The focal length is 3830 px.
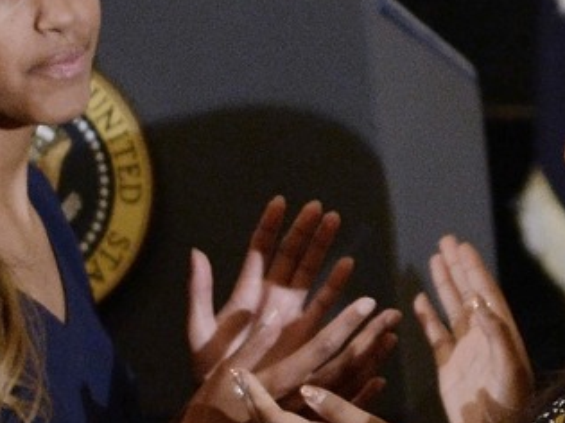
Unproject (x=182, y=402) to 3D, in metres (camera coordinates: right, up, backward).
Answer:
(-0.11, -0.20, -4.11)

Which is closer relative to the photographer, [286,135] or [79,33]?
[79,33]

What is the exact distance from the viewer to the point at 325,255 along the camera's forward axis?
156 inches

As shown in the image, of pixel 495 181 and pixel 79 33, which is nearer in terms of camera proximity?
pixel 79 33

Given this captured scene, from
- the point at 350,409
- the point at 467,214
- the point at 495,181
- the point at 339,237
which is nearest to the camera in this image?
the point at 350,409

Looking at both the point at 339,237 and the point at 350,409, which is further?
the point at 339,237

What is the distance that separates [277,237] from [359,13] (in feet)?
0.90

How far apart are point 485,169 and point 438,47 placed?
1.37ft

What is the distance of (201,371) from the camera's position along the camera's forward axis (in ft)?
12.6

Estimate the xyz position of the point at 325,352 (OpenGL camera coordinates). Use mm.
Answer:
(40, -131, -3560)

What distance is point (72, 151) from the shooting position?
4211 mm

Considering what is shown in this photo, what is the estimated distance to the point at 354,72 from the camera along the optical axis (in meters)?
4.08

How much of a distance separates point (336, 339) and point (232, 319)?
13.2 inches

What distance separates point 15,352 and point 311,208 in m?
0.76

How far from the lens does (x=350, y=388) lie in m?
3.69

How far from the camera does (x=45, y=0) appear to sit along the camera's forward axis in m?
3.35

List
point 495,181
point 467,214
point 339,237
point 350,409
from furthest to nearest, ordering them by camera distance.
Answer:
point 495,181 > point 467,214 > point 339,237 > point 350,409

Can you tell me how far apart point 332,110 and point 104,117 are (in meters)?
0.27

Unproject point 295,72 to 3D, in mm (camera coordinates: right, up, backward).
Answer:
(13, 149, -4108)

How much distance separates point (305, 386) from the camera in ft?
11.0

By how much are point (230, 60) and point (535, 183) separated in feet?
8.24

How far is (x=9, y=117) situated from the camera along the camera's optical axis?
344 centimetres

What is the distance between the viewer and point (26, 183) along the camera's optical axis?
146 inches
